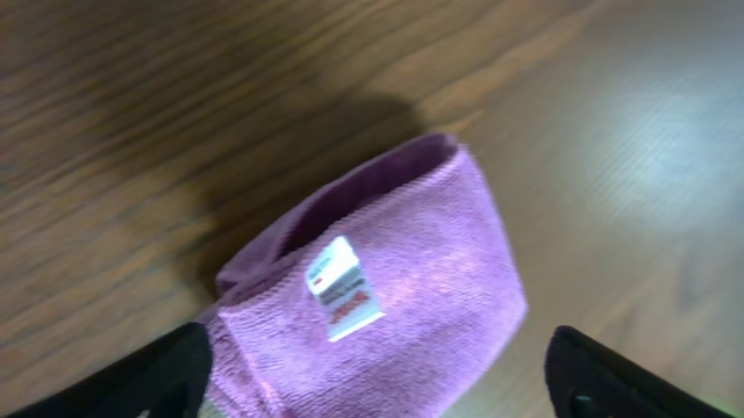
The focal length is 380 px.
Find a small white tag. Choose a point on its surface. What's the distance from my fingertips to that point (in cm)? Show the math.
Where the fingertips would meet: at (370, 342), depth: about 9.5 cm
Small white tag: at (337, 282), depth: about 14.1 cm
Ahead = object depth - fingertip depth = 14.1 - 9.5 = 4.6 cm
Right of the fingertips: about -1.3 cm
Down from the fingertips: about -0.6 cm
Distance = sqrt(ahead^2 + right^2 + down^2) = sqrt(4.6^2 + (-1.3)^2 + (-0.6)^2) = 4.8 cm
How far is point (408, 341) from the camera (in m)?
0.166
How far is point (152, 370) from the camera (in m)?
0.069
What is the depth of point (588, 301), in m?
0.252
